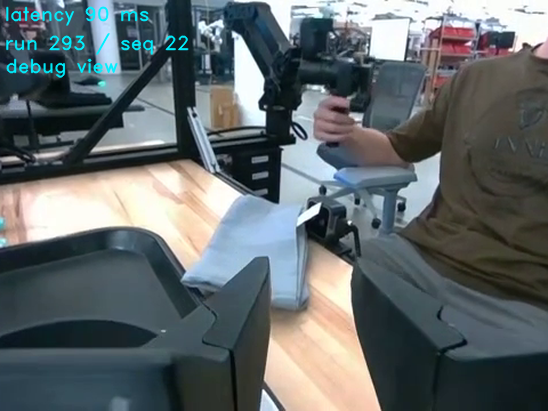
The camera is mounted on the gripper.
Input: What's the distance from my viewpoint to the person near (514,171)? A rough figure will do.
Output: 542 millimeters
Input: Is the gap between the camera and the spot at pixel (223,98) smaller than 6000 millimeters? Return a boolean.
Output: true
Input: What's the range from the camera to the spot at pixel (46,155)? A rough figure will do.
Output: 664 millimeters
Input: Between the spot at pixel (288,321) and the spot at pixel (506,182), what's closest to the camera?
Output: the spot at pixel (288,321)
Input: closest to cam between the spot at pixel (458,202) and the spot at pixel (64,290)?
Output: the spot at pixel (64,290)
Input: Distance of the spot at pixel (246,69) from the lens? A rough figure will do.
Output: 3718 millimeters
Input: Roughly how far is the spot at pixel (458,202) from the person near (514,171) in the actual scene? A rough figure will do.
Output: 106 millimeters
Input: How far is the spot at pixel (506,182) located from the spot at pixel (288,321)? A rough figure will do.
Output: 431 millimeters
